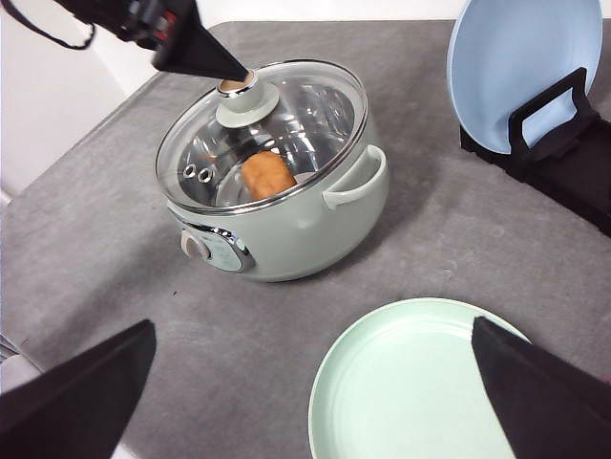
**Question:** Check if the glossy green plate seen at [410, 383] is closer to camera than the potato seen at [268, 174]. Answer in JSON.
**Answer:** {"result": true}

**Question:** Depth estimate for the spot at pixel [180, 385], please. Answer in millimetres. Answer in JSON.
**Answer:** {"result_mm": 453}

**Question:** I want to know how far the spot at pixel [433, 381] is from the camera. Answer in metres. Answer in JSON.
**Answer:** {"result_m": 0.375}

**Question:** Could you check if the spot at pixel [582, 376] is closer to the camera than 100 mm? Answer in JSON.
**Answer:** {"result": true}

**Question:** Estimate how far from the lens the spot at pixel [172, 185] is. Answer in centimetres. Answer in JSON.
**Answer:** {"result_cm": 46.0}

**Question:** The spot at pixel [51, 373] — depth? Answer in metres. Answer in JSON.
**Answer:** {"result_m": 0.082}

